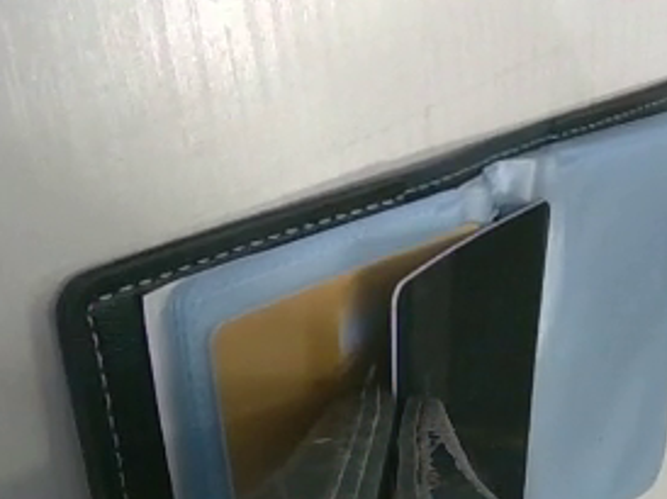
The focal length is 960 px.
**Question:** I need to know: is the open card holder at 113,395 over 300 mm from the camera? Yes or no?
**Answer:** no

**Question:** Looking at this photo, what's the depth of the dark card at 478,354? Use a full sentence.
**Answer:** The z-distance from the camera to the dark card at 478,354 is 167 mm.

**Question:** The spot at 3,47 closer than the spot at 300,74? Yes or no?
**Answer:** yes

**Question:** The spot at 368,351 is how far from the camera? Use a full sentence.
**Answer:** The spot at 368,351 lies at roughly 152 mm from the camera.

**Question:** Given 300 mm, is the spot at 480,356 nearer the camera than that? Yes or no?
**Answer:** yes

